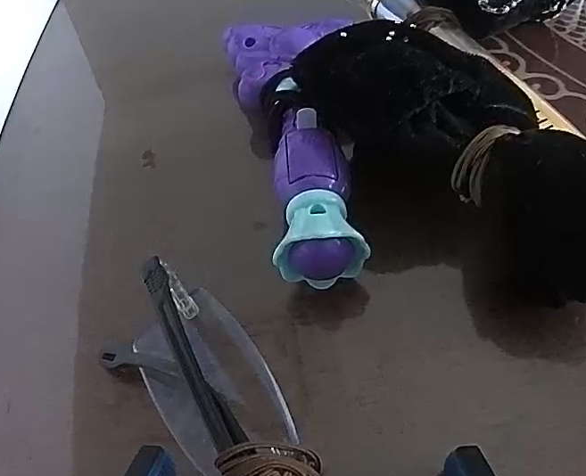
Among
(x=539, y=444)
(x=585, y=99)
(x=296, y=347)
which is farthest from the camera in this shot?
(x=585, y=99)

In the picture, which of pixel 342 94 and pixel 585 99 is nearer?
pixel 342 94

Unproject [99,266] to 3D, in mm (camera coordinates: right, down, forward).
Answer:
(-65, 8, 177)

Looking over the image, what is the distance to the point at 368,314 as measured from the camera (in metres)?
0.154

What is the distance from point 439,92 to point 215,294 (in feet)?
0.294

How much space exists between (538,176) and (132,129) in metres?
0.159

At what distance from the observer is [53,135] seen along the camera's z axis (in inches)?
8.97

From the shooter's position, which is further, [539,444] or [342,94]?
[342,94]

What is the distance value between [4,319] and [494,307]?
0.158 metres

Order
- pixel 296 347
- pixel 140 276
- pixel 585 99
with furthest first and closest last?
pixel 585 99 → pixel 140 276 → pixel 296 347

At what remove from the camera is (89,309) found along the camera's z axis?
0.546 ft

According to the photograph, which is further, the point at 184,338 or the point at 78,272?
the point at 78,272

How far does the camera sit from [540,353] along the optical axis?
14.0cm

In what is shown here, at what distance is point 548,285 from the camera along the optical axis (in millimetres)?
140

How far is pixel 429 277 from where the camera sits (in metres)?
0.159

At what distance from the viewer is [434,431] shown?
130 mm

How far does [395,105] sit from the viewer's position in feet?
0.498

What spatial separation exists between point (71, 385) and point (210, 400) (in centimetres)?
5.3

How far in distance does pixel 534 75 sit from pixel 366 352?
5.99 inches

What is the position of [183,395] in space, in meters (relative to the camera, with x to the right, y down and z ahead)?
(-0.030, 0.041, 0.140)

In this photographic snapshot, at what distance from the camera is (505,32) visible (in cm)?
24.1

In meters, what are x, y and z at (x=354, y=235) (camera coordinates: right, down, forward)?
(0.016, -0.001, 0.142)

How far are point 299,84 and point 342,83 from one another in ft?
0.067
